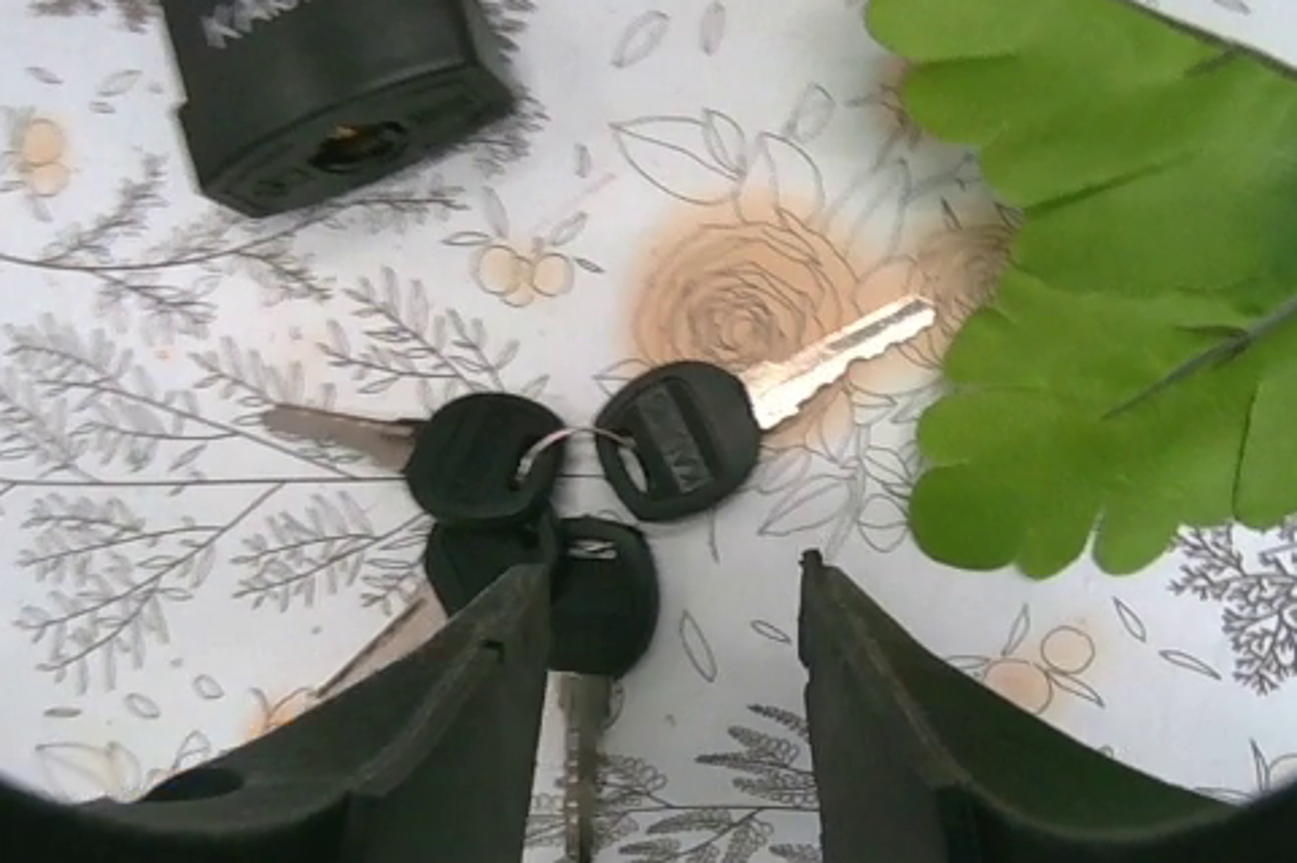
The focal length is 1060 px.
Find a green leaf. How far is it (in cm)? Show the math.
Location: (1177, 362)
Opposite edges: (985, 568), (1187, 27)
Span in pixels = sqrt((1187 - 985)^2 + (568 - 27)^2) = 577 px
Physical span ≈ 8.7 cm
Depth = focal length * physical span / span in pixels = 1060 * 8.7 / 577 = 16.0 cm
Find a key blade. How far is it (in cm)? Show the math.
Location: (780, 384)
Opposite edges: (753, 403), (924, 300)
Span in pixels = sqrt((924 - 753)^2 + (403 - 300)^2) = 200 px
Physical span ≈ 3.4 cm
Depth = focal length * physical span / span in pixels = 1060 * 3.4 / 200 = 18.0 cm
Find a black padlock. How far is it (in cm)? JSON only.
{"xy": [333, 41], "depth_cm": 17.4}
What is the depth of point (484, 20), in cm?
18.5
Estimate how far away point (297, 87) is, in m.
0.17
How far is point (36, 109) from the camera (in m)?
0.22
